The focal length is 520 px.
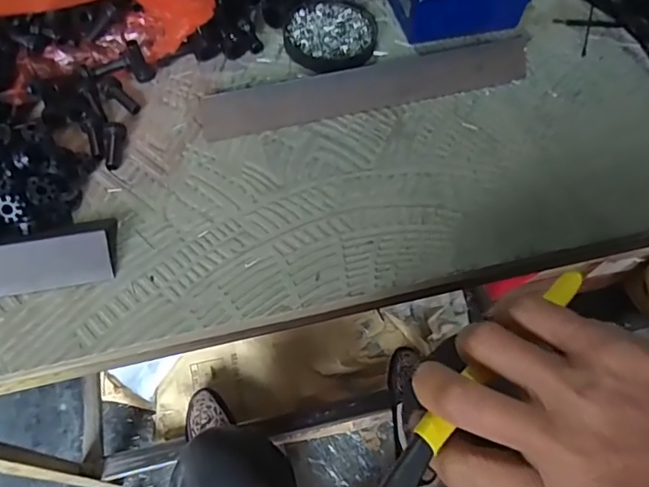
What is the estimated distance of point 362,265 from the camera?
36.5cm

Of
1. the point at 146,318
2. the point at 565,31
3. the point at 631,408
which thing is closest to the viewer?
the point at 631,408

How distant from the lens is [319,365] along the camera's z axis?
1.046 meters

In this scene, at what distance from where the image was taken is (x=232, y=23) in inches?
18.23

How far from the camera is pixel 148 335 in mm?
331

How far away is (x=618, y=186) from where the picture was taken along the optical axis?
1.347ft

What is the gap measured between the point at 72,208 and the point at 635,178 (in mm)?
430

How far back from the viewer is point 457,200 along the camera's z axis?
0.400m

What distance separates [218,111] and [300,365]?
69.9cm

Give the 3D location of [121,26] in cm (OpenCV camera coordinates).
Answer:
(-18.3, -19.5, 44.6)

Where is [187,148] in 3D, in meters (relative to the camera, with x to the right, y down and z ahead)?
(-0.112, -0.078, 0.410)

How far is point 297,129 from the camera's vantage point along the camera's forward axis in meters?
0.425

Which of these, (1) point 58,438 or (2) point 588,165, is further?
(1) point 58,438

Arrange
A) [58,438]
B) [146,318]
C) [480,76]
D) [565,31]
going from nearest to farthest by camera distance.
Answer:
[146,318]
[480,76]
[565,31]
[58,438]

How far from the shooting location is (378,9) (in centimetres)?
51.4

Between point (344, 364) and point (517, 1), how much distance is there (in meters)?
0.750

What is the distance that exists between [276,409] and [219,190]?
71.0cm

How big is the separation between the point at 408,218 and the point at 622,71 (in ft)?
0.893

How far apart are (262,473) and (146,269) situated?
25.7 cm

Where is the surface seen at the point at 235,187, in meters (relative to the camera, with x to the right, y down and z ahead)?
(-0.069, -0.043, 0.393)

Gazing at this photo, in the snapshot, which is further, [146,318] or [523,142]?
[523,142]

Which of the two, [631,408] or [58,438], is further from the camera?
[58,438]

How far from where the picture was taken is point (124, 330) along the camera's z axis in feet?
1.090
